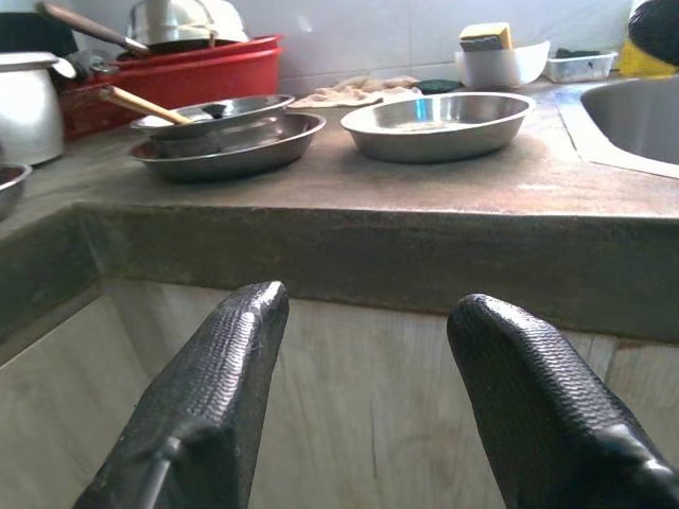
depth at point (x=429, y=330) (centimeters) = 32.9
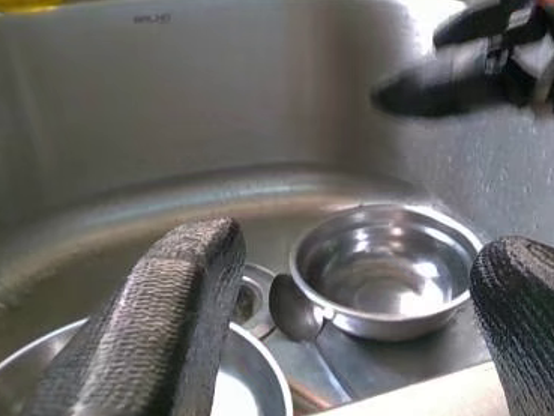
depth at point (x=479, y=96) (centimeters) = 24.7
